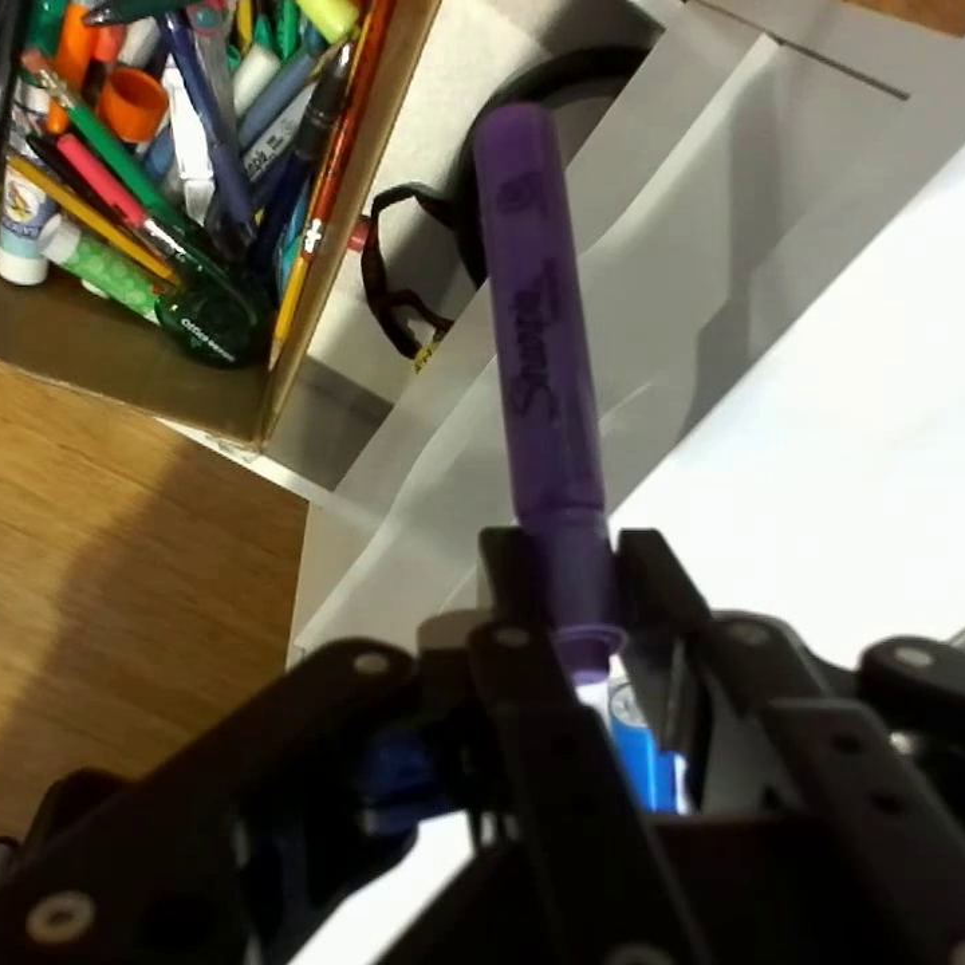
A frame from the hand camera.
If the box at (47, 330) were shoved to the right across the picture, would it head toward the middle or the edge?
The middle.
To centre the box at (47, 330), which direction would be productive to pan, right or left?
Left.
